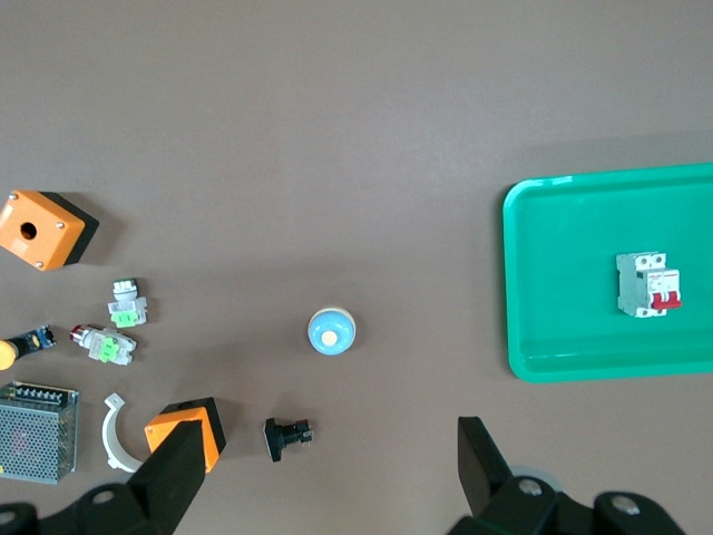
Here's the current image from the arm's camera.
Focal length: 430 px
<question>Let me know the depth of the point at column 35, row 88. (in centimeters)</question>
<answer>56 cm.</answer>
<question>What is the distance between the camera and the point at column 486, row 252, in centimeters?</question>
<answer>57 cm.</answer>
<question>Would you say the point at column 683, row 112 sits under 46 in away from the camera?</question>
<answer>Yes.</answer>
